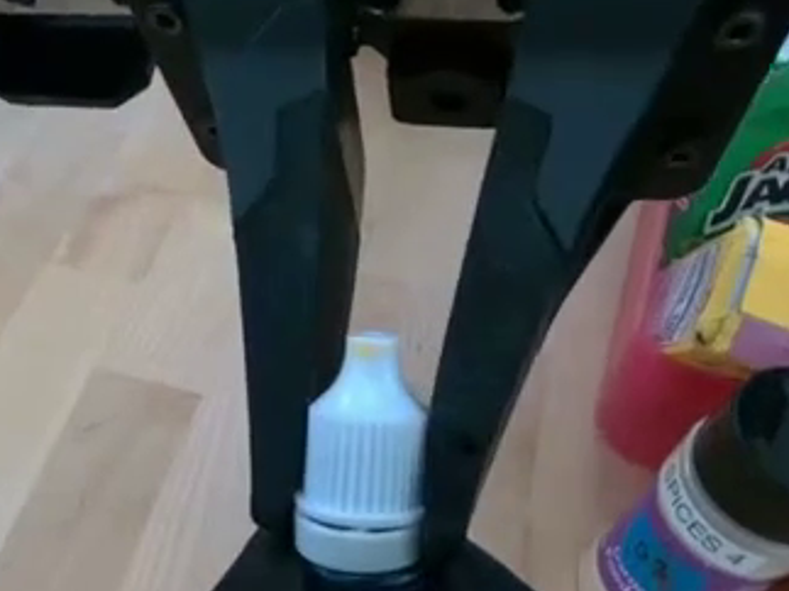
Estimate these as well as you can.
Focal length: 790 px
Operator: Estimate the camera's range to the white cap seen at (360,501). Give it in cm. Roughly is fine. Write numbers in words.
Robot: Nine centimetres.
Operator: Is the white cap seen at (360,501) more than 3 centimetres in width?
Robot: No.
Operator: Estimate the actual length of the white cap seen at (360,501). Give it in cm. Roughly is fine. Write numbers in words.
Robot: Three centimetres.
